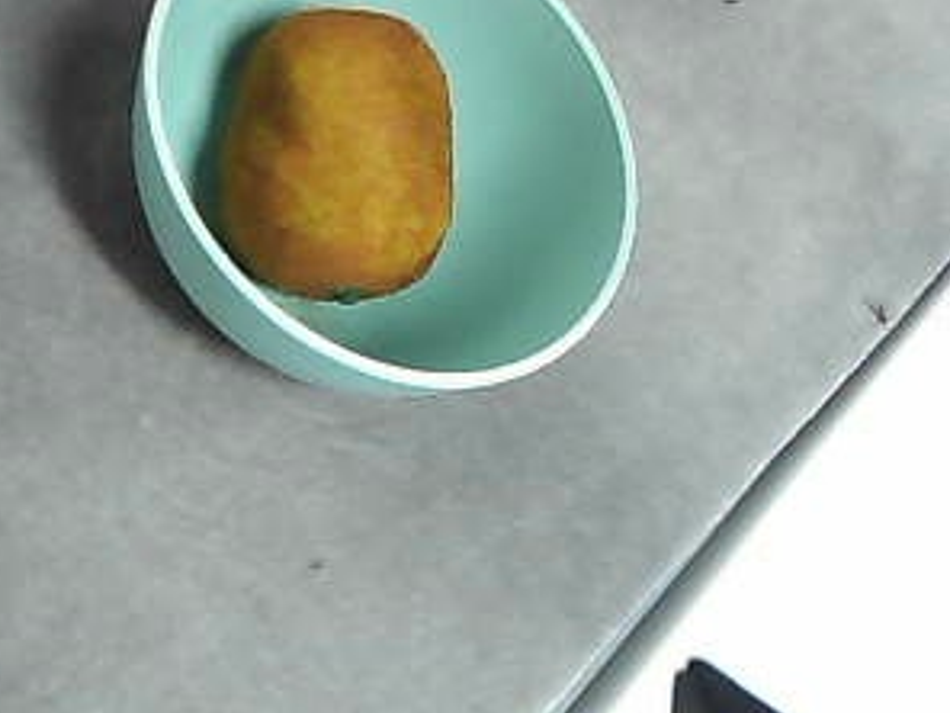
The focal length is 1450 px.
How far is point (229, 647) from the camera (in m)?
0.321
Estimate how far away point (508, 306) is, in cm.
34.0
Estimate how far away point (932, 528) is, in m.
0.421
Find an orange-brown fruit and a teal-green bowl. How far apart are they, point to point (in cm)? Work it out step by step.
Orange-brown fruit: pixel (338, 155), depth ≈ 32.2 cm
Teal-green bowl: pixel (540, 274), depth ≈ 34.3 cm
Gap in the image plane ≈ 5.4 cm
Depth gap = 34.3 - 32.2 = 2.1 cm
Total distance = √(gap in the image plane² + depth gap²) = √(5.4² + 2.1²) = 5.8 cm
